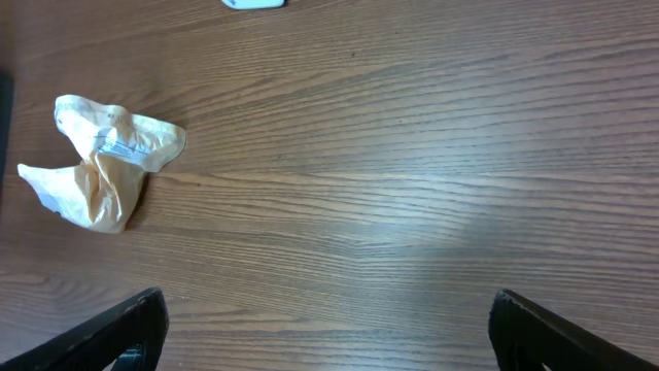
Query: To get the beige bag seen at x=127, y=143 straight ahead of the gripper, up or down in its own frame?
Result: For pointing at the beige bag seen at x=127, y=143, the required vertical shift in the end effector's frame is down.
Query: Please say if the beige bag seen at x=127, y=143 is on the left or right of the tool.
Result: The lateral correction needed for the beige bag seen at x=127, y=143 is to the left.
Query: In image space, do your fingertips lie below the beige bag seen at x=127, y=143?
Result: Yes.
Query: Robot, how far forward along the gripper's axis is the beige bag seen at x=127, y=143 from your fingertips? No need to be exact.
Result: The remaining forward travel before the fingers are even with the beige bag seen at x=127, y=143 is 0.32 m.
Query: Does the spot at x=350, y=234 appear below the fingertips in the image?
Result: No.
